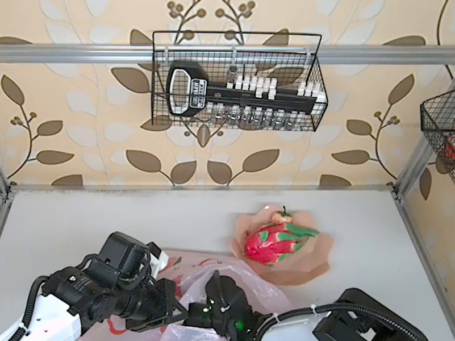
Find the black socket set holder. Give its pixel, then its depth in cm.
(191, 91), 85.6 cm
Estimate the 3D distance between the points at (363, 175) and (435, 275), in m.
0.338
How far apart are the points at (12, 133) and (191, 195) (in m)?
0.519
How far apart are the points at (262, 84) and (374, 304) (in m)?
0.482
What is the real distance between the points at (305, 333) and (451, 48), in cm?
77.4
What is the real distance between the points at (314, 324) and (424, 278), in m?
0.626
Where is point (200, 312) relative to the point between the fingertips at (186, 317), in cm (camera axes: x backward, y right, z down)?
-5.1, 2.9, 0.0
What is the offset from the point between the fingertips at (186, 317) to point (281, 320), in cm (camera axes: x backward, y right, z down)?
8.5, 15.1, -1.4
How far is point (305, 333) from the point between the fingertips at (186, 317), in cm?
23.3
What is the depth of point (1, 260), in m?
1.101
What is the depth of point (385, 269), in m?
1.041
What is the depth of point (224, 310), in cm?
71.9
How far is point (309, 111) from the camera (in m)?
0.870
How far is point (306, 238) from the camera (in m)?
1.038
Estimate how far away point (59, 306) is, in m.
0.527
